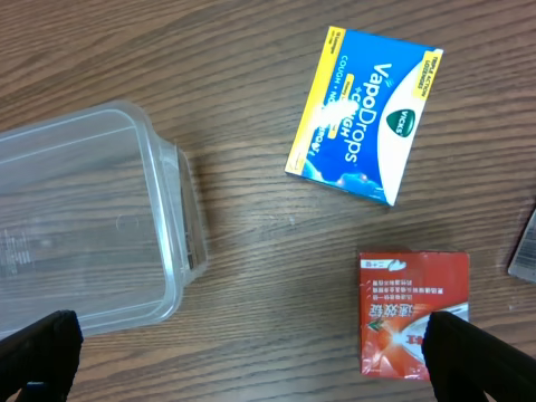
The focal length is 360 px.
I can touch the blue lozenge box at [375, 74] with my fingertips by moving 90 millimeters right, 46 millimeters up and 198 millimeters forward.
